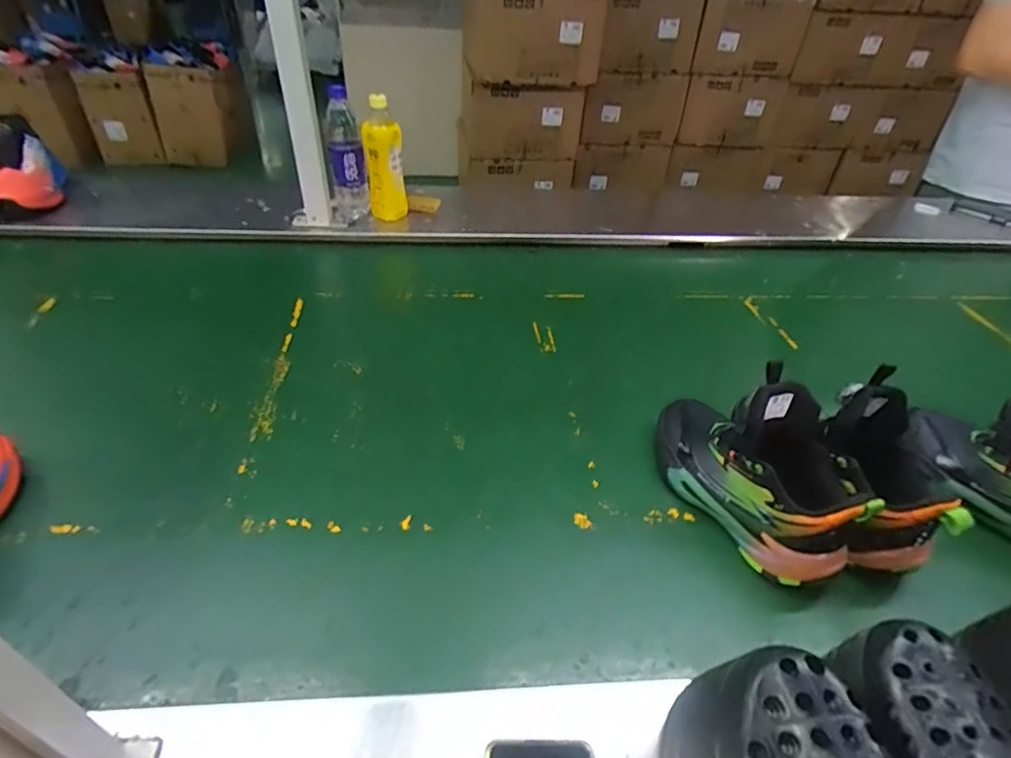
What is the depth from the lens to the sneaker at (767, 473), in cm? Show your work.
Opposite edges: (669, 403), (839, 572)
Actual size across the line of sight ~ 24.1 cm
Size in pixels = sqrt((839 - 669)**2 + (572 - 403)**2) = 240 px
Focal length ~ 550 px
Depth = focal length * actual size / size in pixels = 550 * 24.1 / 240 = 55.2 cm
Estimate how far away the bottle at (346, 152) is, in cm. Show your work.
Opposite edges: (333, 83), (355, 220)
Actual size across the line of sight ~ 26.5 cm
Size in pixels = sqrt((355 - 333)**2 + (220 - 83)**2) = 139 px
Depth = focal length * actual size / size in pixels = 550 * 26.5 / 139 = 104.9 cm
